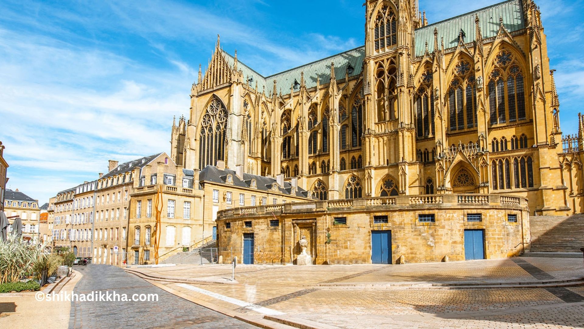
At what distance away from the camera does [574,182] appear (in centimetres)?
3538

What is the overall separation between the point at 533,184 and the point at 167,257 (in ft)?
102

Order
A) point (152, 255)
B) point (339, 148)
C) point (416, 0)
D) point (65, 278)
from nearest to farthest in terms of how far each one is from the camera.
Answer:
point (65, 278), point (152, 255), point (339, 148), point (416, 0)

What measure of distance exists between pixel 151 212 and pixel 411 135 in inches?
1019

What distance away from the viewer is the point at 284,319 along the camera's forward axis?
8.78 m

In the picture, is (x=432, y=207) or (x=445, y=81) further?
(x=445, y=81)

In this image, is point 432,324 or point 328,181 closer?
point 432,324

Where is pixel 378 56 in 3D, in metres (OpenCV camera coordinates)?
(9.68, -12.14, 47.12)

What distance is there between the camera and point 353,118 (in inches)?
2053

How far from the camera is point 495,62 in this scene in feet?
135

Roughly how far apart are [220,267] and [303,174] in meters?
26.2

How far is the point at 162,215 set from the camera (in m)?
34.6

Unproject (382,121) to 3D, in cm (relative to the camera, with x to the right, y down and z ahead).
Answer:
(970, -463, 4512)

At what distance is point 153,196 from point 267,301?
86.8 feet

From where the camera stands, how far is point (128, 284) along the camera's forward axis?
53.6ft

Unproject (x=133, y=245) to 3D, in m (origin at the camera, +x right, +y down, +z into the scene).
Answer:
(-13.92, 7.08, 36.91)

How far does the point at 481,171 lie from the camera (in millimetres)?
36844

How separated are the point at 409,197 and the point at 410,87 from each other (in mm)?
24496

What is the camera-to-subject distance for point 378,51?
157 feet

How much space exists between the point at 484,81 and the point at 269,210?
2678 centimetres

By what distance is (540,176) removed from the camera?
34.8 metres

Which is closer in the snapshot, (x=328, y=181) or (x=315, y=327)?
(x=315, y=327)

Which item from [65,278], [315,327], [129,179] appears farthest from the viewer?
[129,179]
